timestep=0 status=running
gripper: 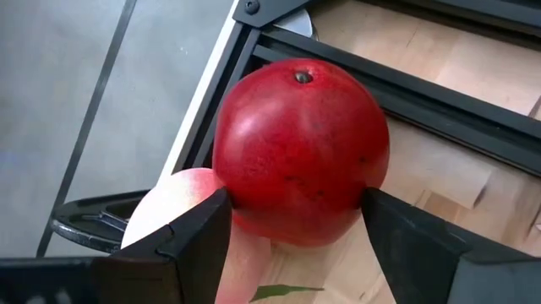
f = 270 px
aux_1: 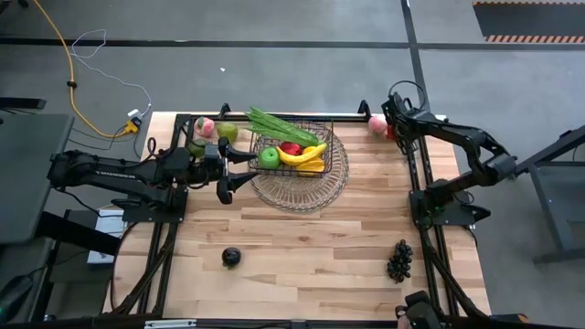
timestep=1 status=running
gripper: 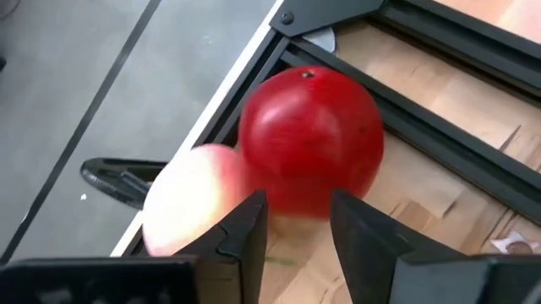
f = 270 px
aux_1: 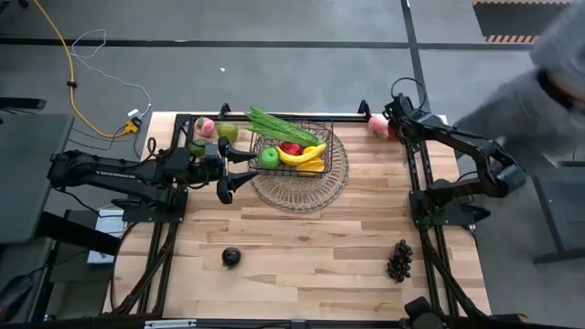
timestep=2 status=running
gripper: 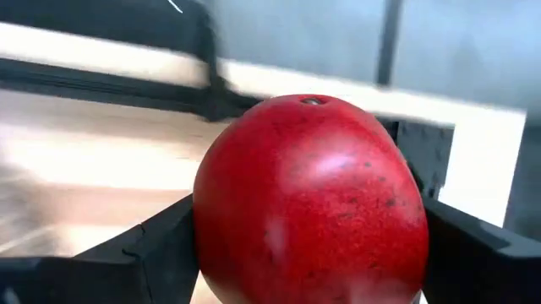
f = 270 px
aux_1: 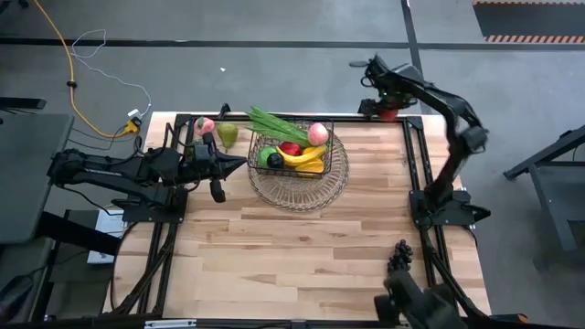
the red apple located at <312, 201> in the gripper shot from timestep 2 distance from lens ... 2.5 inches
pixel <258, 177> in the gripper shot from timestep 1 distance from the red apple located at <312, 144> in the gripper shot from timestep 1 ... 1.3 inches
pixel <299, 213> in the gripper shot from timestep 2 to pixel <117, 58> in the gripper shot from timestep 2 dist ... 7.9 inches
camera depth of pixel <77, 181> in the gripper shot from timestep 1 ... 64.5 inches
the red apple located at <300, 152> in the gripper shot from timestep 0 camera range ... 3.6 inches
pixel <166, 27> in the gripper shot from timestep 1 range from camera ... 59.1 inches
